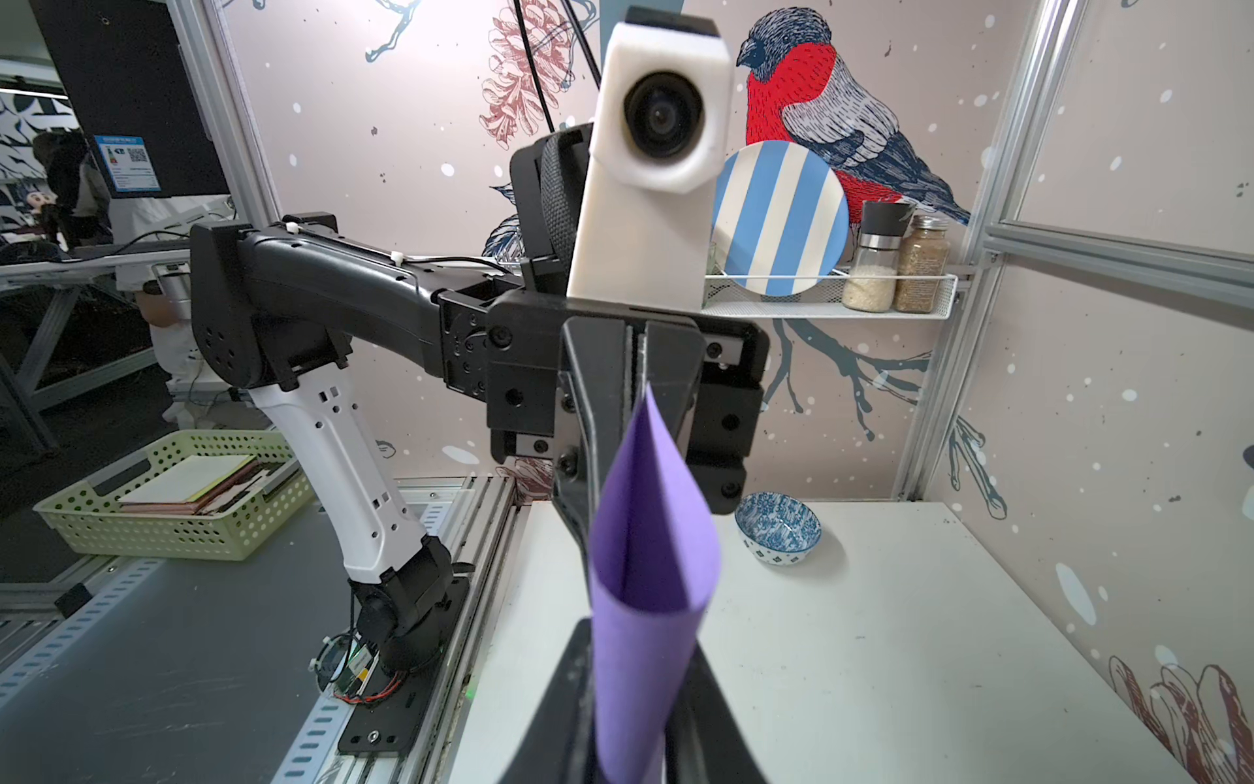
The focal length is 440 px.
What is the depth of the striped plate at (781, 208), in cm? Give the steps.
Real size ≈ 19.8 cm
Edge pixels: (776, 295), (787, 142)
Size in pixels = √((787 - 776)² + (295 - 142)²) = 153 px
Depth = focal length × real size / size in pixels = 440 × 19.8 / 153 = 56.9 cm
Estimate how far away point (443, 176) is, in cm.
60.9
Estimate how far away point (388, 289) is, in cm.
27.3
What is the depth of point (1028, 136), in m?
0.576
